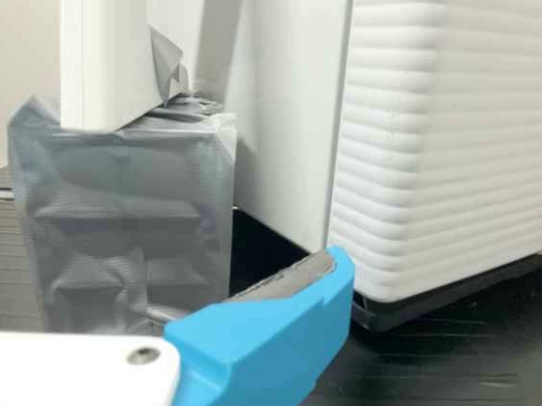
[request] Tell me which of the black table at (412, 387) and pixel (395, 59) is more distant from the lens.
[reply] the black table at (412, 387)
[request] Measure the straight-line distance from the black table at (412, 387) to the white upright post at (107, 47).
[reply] 7.7 in
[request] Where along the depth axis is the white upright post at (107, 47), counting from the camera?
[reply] 6.4 in
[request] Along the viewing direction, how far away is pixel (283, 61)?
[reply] 8.4 in
